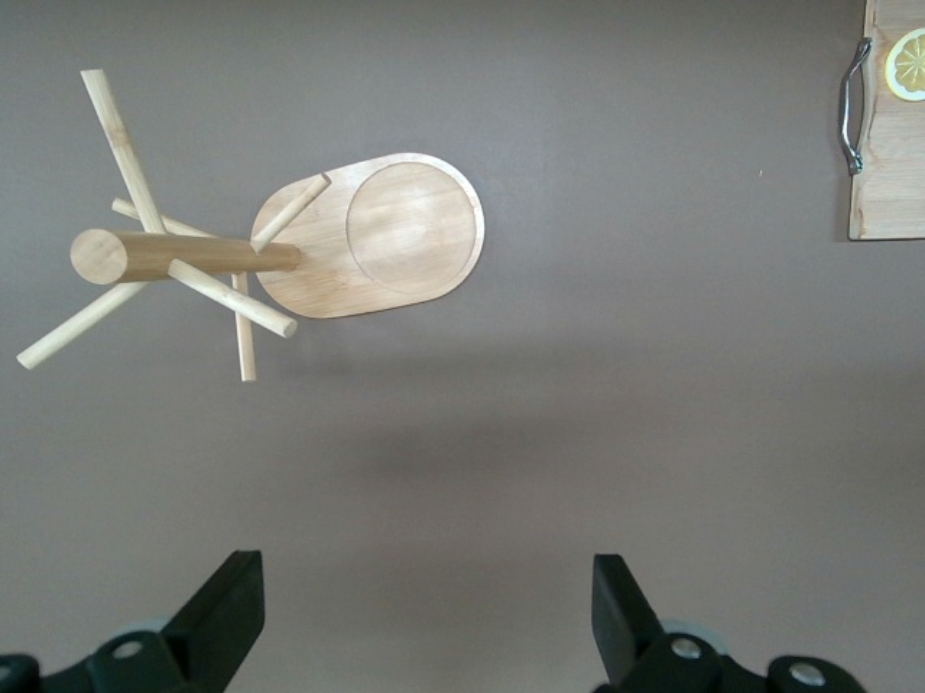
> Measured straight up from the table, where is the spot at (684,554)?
0.000 m
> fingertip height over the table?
0.386 m
